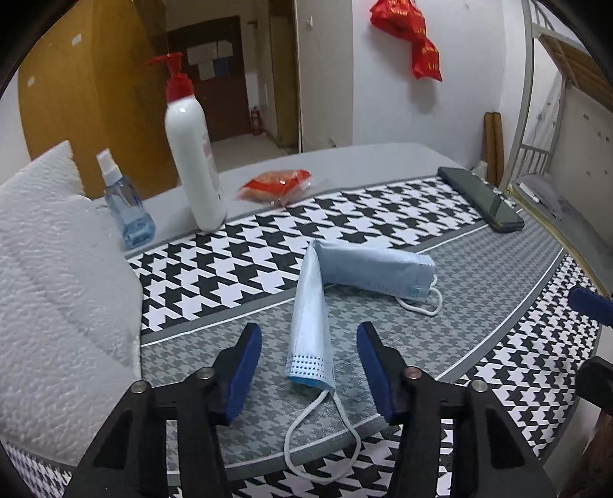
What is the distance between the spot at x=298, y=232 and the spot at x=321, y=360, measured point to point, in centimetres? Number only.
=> 15.0
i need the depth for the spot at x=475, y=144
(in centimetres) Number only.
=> 143.9
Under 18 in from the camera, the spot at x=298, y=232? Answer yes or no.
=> yes
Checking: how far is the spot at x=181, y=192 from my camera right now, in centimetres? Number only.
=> 32.2
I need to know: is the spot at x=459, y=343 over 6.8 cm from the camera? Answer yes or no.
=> yes
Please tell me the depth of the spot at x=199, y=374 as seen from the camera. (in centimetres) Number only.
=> 7.4
